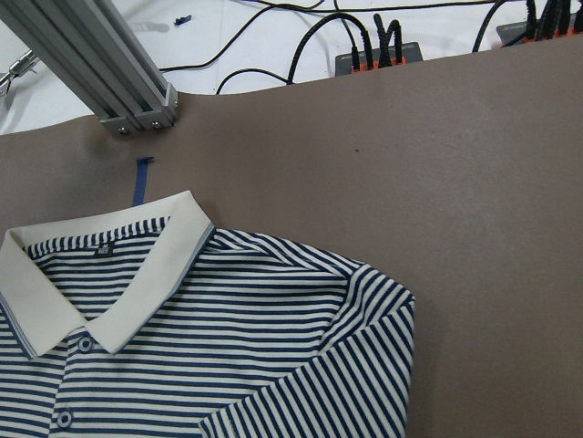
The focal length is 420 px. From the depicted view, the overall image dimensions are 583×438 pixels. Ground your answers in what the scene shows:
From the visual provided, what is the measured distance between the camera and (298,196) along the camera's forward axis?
0.326 m

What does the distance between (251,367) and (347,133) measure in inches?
7.52

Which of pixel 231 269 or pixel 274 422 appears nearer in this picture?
pixel 274 422

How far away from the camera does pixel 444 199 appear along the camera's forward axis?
0.979ft

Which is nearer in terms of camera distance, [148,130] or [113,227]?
[113,227]

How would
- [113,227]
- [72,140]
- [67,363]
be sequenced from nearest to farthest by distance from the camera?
[67,363] < [113,227] < [72,140]

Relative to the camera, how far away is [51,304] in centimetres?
32.3

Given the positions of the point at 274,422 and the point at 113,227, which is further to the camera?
the point at 113,227

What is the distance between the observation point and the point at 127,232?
1.102 feet

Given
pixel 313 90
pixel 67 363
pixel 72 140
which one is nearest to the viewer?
pixel 67 363

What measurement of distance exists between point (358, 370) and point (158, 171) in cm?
23.4

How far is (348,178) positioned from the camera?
323 mm

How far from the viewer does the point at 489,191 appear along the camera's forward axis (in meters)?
0.294

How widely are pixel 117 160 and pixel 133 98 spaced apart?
0.212 ft

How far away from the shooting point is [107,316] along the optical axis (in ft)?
1.013

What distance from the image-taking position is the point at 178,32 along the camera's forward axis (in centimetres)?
60.6

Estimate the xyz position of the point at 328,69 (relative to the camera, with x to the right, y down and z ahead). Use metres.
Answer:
(0.043, -0.178, 0.506)

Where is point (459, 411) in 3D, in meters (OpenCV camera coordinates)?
(0.097, 0.112, 0.244)

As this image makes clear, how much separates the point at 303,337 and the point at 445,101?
21.1 cm

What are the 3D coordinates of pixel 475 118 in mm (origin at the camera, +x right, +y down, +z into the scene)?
(138, -75, 319)

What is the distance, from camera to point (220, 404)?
272 millimetres

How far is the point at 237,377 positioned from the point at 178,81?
42.4 centimetres

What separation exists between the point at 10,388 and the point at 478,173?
376mm
